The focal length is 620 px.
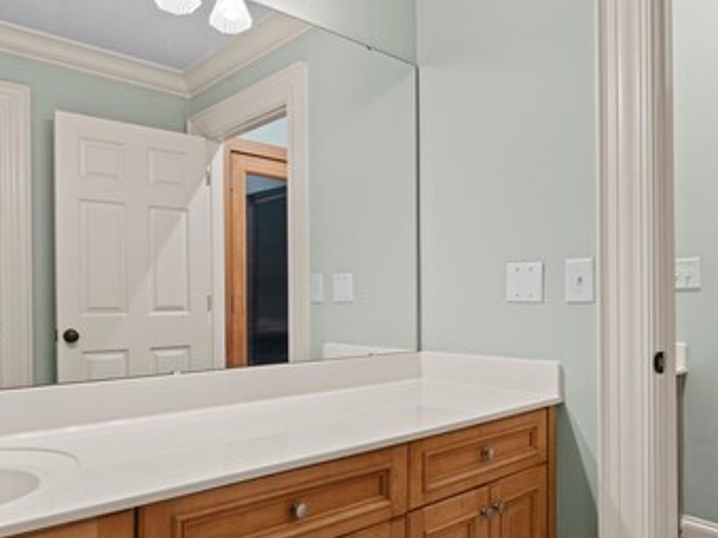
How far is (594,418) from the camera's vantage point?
176 centimetres

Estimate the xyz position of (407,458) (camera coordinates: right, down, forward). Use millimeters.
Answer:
(107, 426, 1375)

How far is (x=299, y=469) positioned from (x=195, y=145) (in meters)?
1.00

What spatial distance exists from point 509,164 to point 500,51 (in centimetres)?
36

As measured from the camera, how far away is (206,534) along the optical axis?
1.02 meters

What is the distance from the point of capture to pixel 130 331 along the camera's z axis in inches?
61.7

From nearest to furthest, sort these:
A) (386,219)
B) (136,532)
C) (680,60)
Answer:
(136,532) < (386,219) < (680,60)

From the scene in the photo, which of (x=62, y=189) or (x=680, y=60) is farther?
(x=680, y=60)

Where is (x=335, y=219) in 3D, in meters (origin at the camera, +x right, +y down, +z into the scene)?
(-0.08, -0.16, 2.08)

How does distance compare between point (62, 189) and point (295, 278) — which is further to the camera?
point (295, 278)

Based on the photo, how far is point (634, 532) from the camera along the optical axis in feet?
5.46

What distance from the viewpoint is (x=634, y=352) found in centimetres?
167

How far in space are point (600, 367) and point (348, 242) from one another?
0.87m

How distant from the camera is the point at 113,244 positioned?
1569 mm

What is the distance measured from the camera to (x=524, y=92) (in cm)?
196

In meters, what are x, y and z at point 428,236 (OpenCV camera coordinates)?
(0.24, -0.11, 2.23)

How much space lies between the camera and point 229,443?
1.27 meters

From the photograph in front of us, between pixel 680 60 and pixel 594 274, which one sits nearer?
pixel 594 274

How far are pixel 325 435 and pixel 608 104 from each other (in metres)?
1.16

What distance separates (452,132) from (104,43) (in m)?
1.12

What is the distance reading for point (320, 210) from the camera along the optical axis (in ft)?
6.72

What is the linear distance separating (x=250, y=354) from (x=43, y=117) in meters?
0.83

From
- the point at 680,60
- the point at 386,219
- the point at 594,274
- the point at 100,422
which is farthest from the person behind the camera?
the point at 680,60
